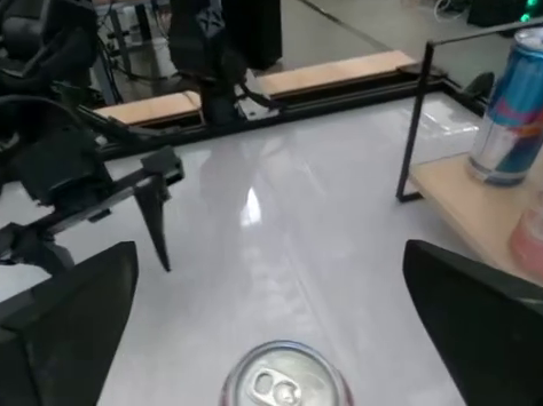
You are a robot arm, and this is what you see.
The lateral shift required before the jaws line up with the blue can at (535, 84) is 0.228 m right.
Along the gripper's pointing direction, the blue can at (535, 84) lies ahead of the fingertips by 0.214 m.
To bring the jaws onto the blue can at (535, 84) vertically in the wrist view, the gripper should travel 0.039 m up.
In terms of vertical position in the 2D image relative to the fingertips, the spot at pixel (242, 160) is further up.
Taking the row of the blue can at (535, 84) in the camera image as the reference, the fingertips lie below it.
